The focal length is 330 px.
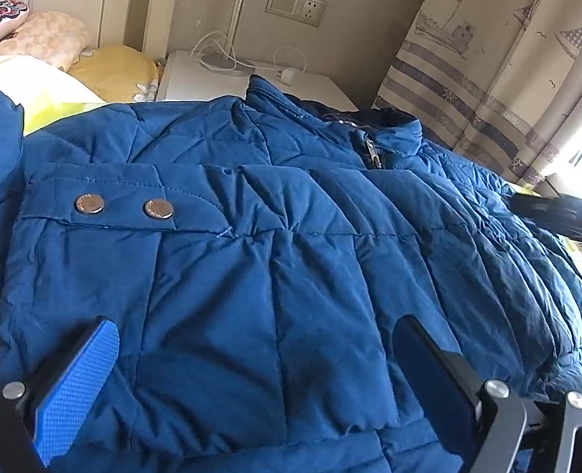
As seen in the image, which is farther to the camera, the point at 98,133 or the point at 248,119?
the point at 248,119

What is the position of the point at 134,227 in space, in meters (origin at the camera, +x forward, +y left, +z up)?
(0.132, 0.067, 0.004)

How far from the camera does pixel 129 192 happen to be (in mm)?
145

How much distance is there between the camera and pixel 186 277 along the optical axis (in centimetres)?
12.9

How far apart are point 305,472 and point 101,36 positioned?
0.997m

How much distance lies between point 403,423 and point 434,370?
0.178 feet

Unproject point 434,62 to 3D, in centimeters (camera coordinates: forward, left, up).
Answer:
(71.1, -37.8, 43.6)

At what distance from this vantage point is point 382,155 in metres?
0.276

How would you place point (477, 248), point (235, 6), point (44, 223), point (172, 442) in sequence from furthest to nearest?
point (235, 6)
point (477, 248)
point (44, 223)
point (172, 442)

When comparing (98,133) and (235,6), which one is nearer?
(98,133)

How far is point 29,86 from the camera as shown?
19.2 cm

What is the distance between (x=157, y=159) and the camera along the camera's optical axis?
0.185 meters

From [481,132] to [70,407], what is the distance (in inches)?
32.30

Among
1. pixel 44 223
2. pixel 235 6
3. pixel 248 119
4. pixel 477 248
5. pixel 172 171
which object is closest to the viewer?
pixel 44 223

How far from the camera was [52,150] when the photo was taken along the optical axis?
0.160 meters

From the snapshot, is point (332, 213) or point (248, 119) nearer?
point (332, 213)

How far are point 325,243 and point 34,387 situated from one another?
140 mm

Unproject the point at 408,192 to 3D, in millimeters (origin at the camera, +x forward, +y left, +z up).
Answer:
(226, -84, 30)

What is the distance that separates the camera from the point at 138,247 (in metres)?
0.129

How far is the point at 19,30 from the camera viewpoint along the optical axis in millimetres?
449

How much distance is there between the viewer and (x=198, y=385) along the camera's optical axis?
4.19 inches

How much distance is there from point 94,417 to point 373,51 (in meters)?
1.152

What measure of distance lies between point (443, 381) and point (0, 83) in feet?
1.059
